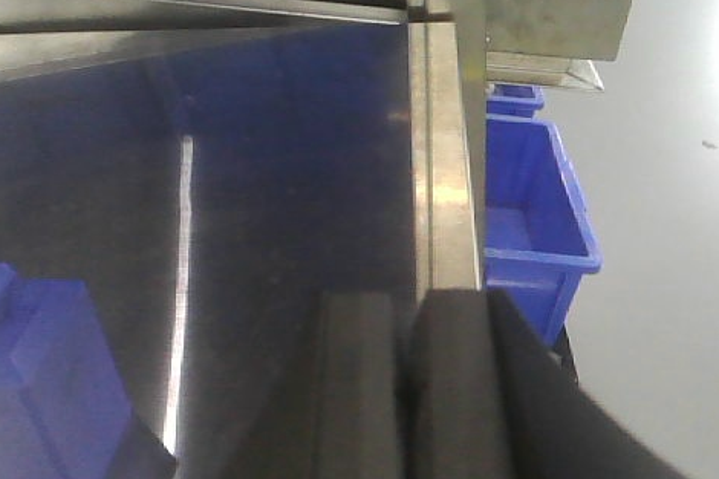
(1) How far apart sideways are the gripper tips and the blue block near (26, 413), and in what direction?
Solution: 10.7 cm left
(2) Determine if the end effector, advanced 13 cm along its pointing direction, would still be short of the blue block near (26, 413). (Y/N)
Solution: N
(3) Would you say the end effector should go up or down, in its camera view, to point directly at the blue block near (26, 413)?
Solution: Down
